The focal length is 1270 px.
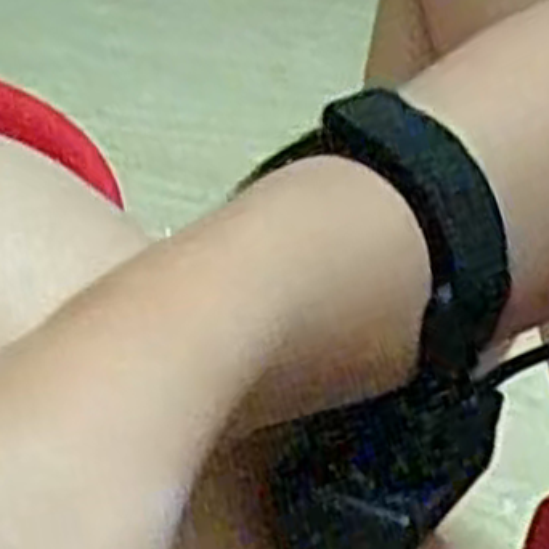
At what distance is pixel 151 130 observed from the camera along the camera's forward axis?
106.7cm

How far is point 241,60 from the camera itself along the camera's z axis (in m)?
1.24

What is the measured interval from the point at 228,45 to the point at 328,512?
3.366 ft

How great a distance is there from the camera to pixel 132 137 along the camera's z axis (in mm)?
1057

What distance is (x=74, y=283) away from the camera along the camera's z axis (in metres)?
0.35

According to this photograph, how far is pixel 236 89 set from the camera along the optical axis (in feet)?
3.92

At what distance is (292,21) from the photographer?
132.1cm

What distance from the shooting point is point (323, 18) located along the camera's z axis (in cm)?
128.1

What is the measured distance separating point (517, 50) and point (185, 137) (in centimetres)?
78.4

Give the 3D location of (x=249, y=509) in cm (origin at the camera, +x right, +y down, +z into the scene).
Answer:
(-0.5, 4.8, 26.5)

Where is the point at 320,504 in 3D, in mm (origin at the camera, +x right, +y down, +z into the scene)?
(9, 47, 269)

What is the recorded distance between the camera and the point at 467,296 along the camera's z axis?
0.27 metres

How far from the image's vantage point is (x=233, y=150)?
110.1cm

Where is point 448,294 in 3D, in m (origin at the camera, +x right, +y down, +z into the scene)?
(0.036, 0.004, 0.269)
